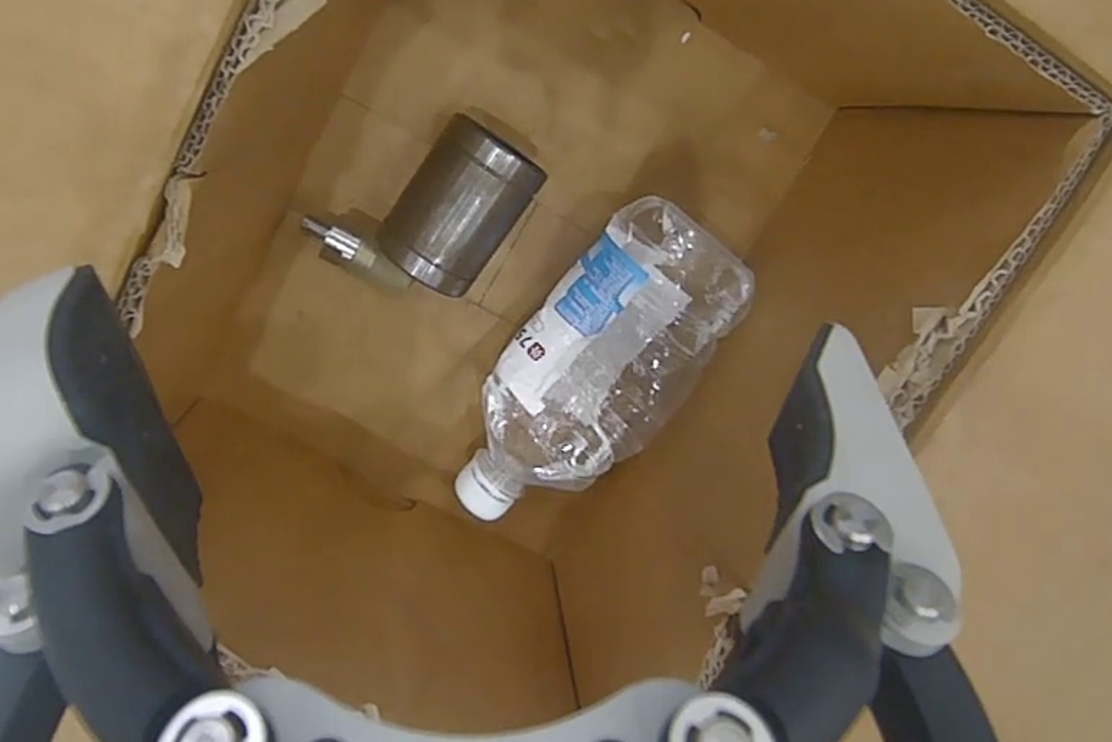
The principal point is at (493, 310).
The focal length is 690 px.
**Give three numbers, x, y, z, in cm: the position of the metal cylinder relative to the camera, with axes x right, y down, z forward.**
(-0.9, -4.1, 30.0)

